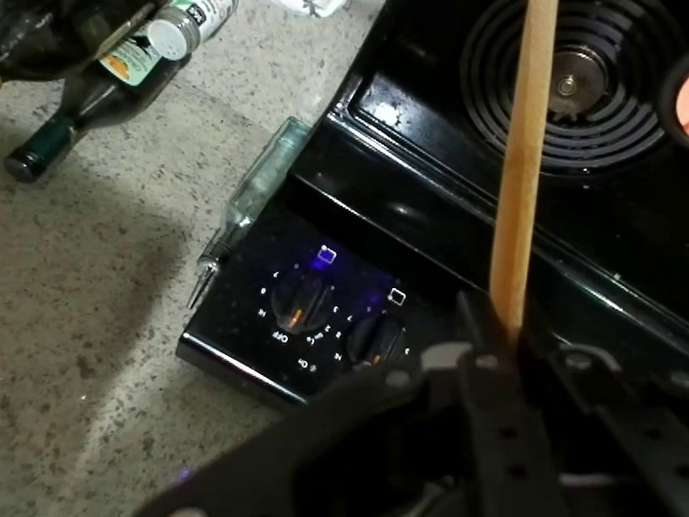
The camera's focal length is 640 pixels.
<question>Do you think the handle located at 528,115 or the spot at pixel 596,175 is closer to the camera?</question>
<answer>handle located at 528,115</answer>
